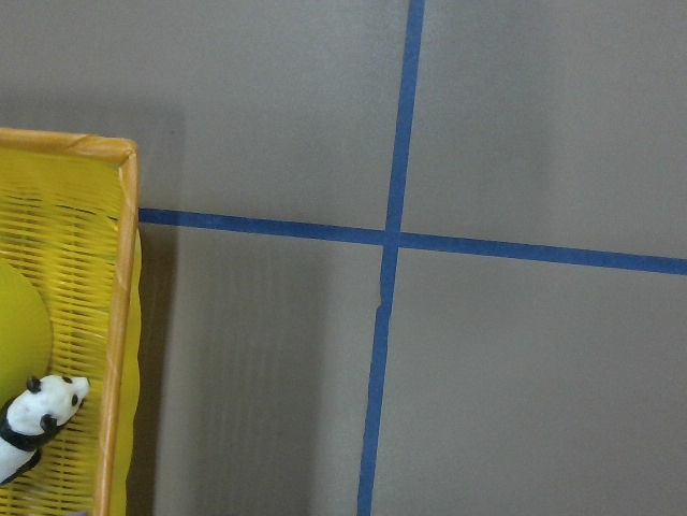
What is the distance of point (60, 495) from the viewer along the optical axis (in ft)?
1.112

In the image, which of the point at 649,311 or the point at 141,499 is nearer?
the point at 649,311

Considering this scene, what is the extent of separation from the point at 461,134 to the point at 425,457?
214 mm

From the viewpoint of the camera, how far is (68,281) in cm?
33.5

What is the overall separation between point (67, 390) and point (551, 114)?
346 mm

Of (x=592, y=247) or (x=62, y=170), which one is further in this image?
(x=592, y=247)

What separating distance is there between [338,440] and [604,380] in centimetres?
17.9

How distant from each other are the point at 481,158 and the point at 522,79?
57 mm

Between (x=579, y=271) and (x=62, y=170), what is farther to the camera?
(x=579, y=271)

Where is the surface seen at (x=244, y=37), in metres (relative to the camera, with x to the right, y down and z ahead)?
(-0.068, -0.147, 0.333)

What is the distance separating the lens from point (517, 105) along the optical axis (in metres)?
0.322

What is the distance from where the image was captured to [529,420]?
1.068 ft

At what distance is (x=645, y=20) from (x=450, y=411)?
281mm

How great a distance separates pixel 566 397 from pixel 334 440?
0.509 ft

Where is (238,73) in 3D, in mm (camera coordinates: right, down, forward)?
(-71, -123, 334)

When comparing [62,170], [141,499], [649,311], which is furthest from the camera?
[141,499]

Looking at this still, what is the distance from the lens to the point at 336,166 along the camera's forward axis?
33.1 centimetres

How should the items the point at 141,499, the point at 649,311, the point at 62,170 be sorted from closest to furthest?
the point at 62,170 → the point at 649,311 → the point at 141,499

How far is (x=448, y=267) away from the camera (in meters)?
0.327

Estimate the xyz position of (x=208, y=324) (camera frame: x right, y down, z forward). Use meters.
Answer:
(-0.093, 0.046, 0.338)

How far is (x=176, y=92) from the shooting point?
33.7cm

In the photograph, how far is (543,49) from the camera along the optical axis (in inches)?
12.61

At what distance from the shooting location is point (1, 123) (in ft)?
1.135
